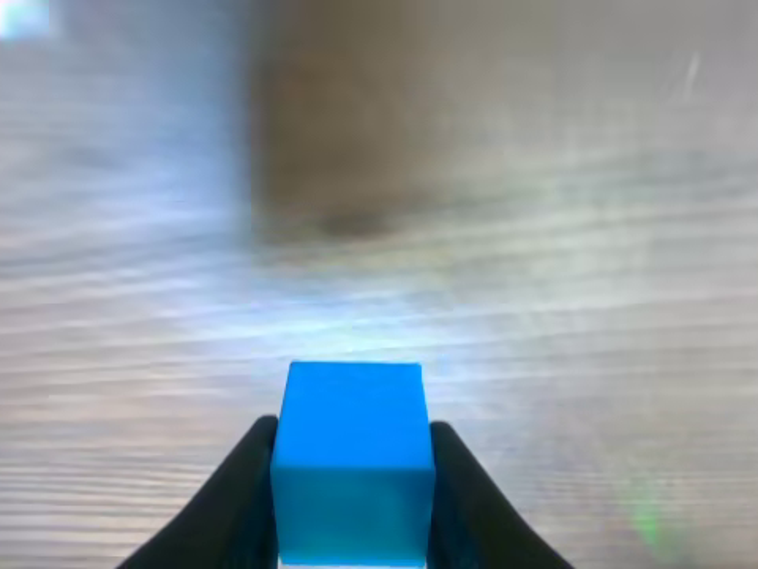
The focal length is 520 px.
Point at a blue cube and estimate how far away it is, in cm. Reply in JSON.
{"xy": [354, 473], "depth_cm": 8.2}
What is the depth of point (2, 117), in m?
0.121
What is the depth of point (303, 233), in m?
0.135
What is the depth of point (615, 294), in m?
0.143
